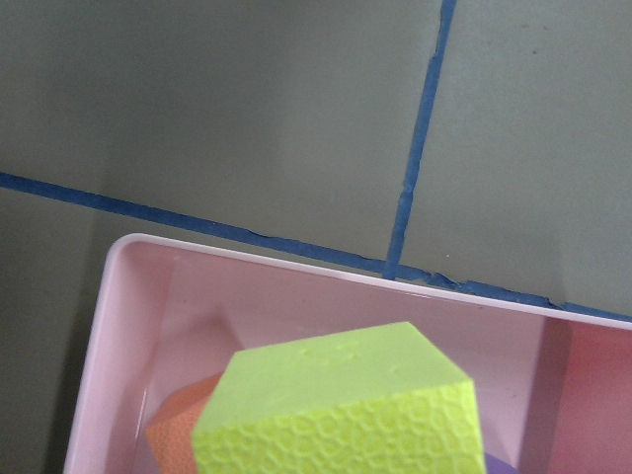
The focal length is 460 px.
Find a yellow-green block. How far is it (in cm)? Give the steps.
Pixel: (362, 400)
Opposite edges: (211, 398), (475, 398)
Size in pixels = 475 − 211 = 264 px
Physical size ≈ 6.8 cm
Depth = focal length × physical size ÷ size in pixels = 460 × 6.8 ÷ 264 = 11.8 cm
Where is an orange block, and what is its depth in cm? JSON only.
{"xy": [168, 434], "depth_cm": 26.9}
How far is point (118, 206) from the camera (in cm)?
32.9
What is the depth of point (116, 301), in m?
0.243
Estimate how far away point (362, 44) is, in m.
0.346
